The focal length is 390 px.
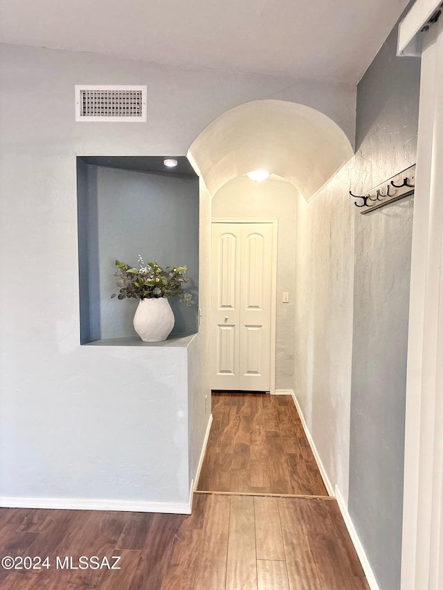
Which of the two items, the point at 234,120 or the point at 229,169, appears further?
the point at 229,169

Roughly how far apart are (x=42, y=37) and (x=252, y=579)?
273cm

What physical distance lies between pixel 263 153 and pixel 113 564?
263 centimetres

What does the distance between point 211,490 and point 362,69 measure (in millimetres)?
2497

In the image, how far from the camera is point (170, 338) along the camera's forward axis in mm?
2414

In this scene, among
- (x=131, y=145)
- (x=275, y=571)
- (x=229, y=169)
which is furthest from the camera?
(x=229, y=169)

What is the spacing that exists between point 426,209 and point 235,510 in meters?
1.88

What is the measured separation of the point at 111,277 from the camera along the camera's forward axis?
2.44m

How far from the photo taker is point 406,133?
4.61 feet

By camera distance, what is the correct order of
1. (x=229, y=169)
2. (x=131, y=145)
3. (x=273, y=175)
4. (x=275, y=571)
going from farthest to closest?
(x=273, y=175) > (x=229, y=169) > (x=131, y=145) > (x=275, y=571)

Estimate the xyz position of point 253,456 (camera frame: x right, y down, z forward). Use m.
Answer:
(0.24, 1.21, 2.94)

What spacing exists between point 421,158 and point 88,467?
2184 millimetres

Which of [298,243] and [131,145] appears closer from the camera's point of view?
[131,145]

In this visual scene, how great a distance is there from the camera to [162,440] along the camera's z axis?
2182 millimetres

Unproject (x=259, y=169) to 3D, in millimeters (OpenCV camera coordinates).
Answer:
(323, -1059, 3293)

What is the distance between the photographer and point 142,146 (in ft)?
6.85

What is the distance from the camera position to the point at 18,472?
7.28 ft

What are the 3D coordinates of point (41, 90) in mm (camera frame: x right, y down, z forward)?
(-955, -1086, 2084)

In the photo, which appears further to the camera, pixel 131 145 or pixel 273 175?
pixel 273 175

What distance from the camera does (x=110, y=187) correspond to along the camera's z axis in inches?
95.3

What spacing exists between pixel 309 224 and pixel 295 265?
95 cm

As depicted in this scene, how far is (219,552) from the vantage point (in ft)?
6.15

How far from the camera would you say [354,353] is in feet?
6.50
